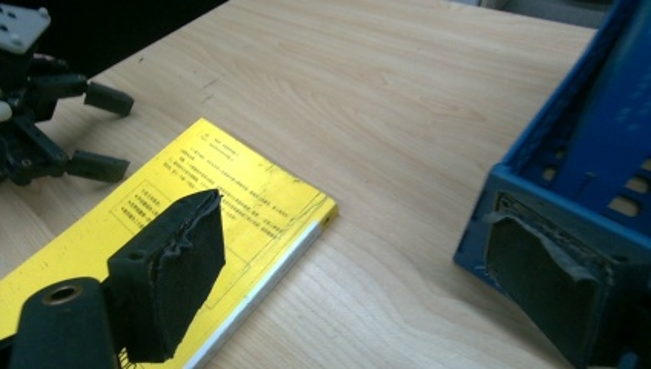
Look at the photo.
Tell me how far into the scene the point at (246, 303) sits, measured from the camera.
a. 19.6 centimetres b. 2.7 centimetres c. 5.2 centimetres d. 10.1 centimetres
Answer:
a
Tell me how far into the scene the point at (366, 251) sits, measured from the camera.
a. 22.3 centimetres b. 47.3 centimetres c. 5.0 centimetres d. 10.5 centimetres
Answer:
a
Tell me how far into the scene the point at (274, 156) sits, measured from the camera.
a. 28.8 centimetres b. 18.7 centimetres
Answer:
a
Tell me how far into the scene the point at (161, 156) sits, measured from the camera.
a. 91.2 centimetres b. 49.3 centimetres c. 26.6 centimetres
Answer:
c
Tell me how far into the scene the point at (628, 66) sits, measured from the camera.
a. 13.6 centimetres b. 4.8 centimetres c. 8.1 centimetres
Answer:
a
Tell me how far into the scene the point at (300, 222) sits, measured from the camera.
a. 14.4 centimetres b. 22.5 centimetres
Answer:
b
